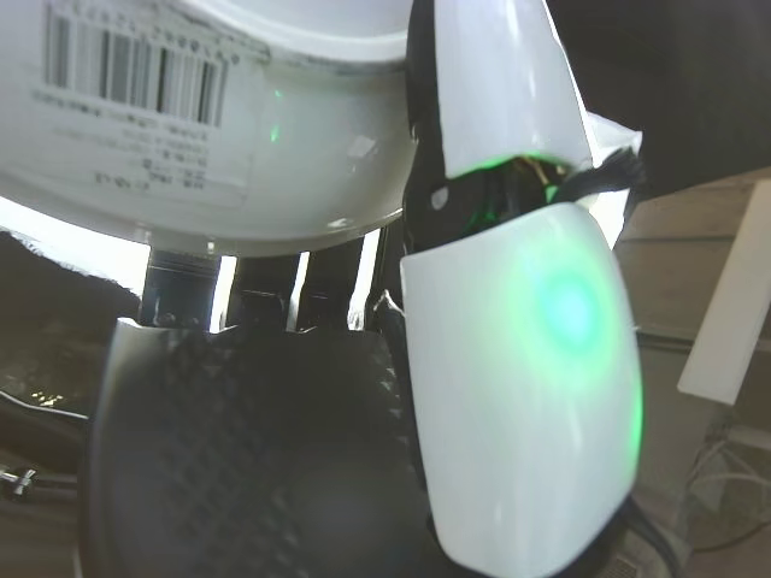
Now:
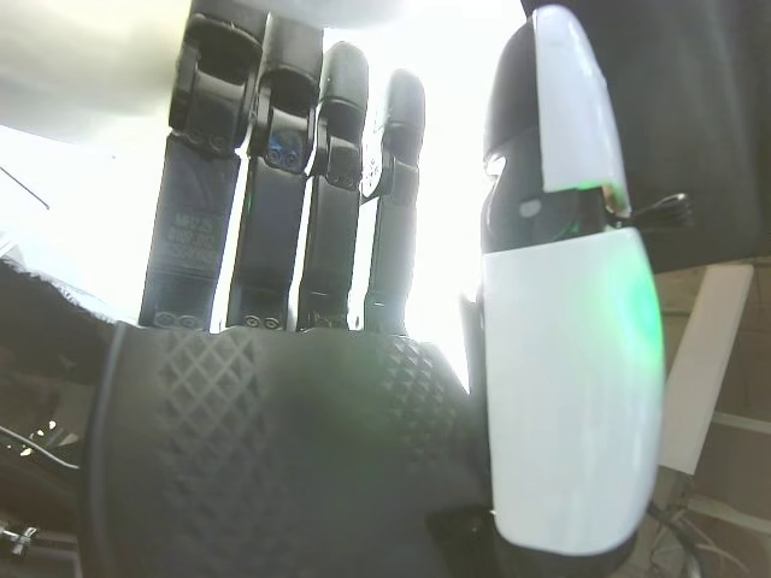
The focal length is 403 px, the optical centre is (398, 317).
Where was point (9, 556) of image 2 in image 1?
[11, 496]
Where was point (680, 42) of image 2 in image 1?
out of view
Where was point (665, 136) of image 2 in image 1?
[689, 19]
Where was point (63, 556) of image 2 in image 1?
[63, 494]
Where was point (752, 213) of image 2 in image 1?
out of view
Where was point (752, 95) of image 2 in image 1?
out of view
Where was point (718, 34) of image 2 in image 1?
out of view
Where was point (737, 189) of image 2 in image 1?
out of view
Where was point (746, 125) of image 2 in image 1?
out of view
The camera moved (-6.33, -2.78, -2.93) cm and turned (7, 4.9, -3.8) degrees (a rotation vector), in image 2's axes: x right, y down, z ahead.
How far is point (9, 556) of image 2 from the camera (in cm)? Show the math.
Same point in image 1: (11, 496)
Lens distortion: too large to triangulate
Estimated depth ≈ 34.4 cm
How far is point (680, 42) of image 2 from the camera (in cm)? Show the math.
Same point in image 1: out of view, so can't triangulate
Estimated depth ≈ 62.4 cm
